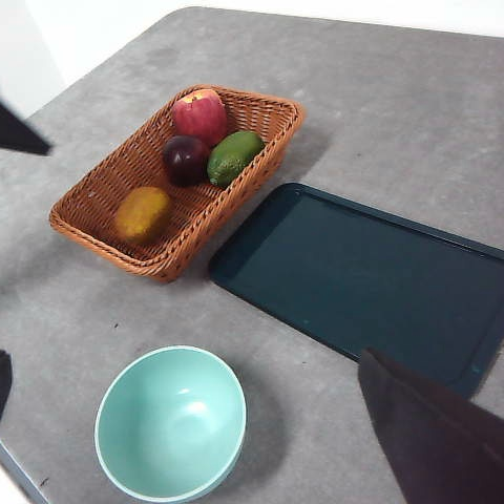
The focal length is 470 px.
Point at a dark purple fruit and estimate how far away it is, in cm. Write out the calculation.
Location: (184, 152)
Opposite edges: (186, 135), (186, 185)
Size in pixels = 185 - 135 = 50 px
Actual size ~ 5.9 cm
Depth = focal length * actual size / size in pixels = 470 * 5.9 / 50 = 55.5 cm
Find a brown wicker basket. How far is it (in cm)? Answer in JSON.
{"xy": [82, 215], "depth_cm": 58.7}
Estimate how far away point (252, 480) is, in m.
0.373
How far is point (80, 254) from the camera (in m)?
0.592
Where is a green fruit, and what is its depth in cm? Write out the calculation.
Location: (237, 149)
Opposite edges: (209, 178), (254, 132)
Size in pixels = sqrt((254 - 209)**2 + (178 - 132)**2) = 64 px
Actual size ~ 7.5 cm
Depth = focal length * actual size / size in pixels = 470 * 7.5 / 64 = 55.1 cm
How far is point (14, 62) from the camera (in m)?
1.429
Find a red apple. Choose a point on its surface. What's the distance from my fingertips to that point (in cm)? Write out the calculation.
Where the fingertips would meet: pixel (188, 364), depth ~ 12.3 cm
Red apple: pixel (198, 114), depth ~ 59.2 cm
Forward = object depth - fingertip depth = 59.2 - 12.3 = 46.9 cm
Right of the fingertips ~ 1.6 cm
Down from the fingertips ~ -19.9 cm
Distance = sqrt(forward**2 + right**2 + down**2) = sqrt(46.9**2 + 1.6**2 + (-19.9)**2) = 51.0 cm
